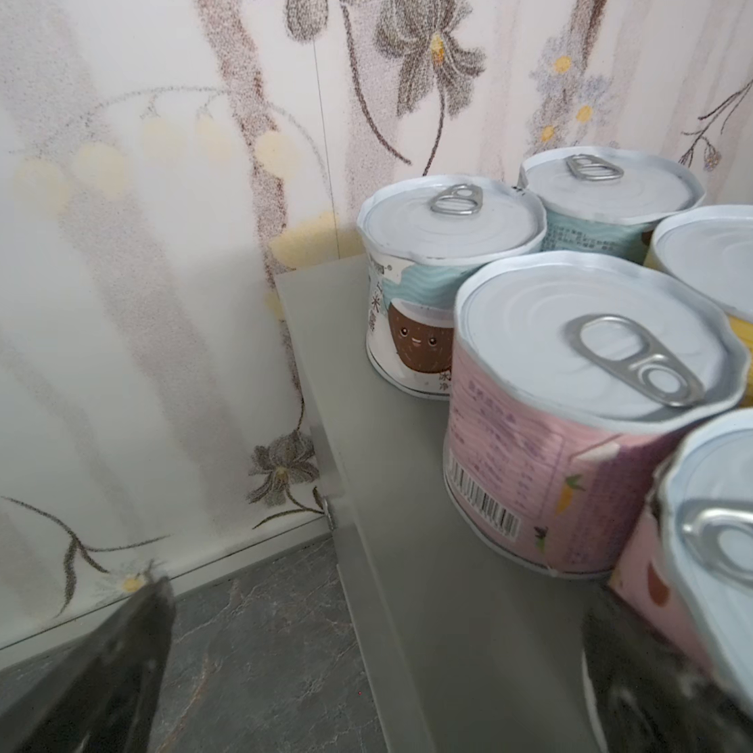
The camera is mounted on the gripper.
Operator: In the gripper's frame of reference, is the short can at (597, 356) up or down from the jaws' axis, and how much?
[a] up by 33 millimeters [b] down by 33 millimeters
Robot: [a] up by 33 millimeters
Operator: How far off is the white-lidded can at (439, 224) from the hand's fingertips?
[a] 126 millimeters [b] 71 millimeters [c] 40 millimeters
Robot: [a] 126 millimeters
Operator: Compute the distance along the gripper's forward axis from the finger tips to the short can at (597, 356).
[a] 38 millimeters [b] 55 millimeters
Robot: [a] 38 millimeters
Operator: does the gripper need to shift left to line up with the short can at (597, 356)
[a] Yes [b] No
Robot: [b] No
